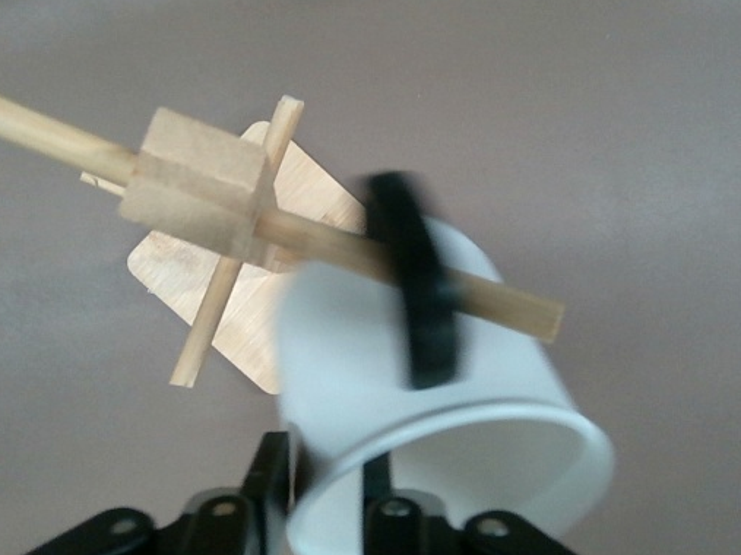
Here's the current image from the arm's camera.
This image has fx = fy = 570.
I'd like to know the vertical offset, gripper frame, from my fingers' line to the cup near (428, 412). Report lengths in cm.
up by 3.0
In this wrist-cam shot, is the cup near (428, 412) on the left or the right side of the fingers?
right
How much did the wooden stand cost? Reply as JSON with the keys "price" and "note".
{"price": null, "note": "The photo doesn't show what the stand cost, so I can't tell."}
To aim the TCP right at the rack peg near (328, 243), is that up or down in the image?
up
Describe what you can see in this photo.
A white cup with a black handle is at a wooden stand made of round rods, a block and a flat base, with one rod passing by the handle. Two black gripper fingers reach in from the bottom edge near the cup's rim. The background is a plain greyish-brown surface, and parts of the picture are blurry.
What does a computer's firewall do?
It monitors network traffic and blocks connections that its rules don't allow.
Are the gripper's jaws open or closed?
Partly open, with a gap between them
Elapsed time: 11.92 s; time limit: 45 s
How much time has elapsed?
11.92 s
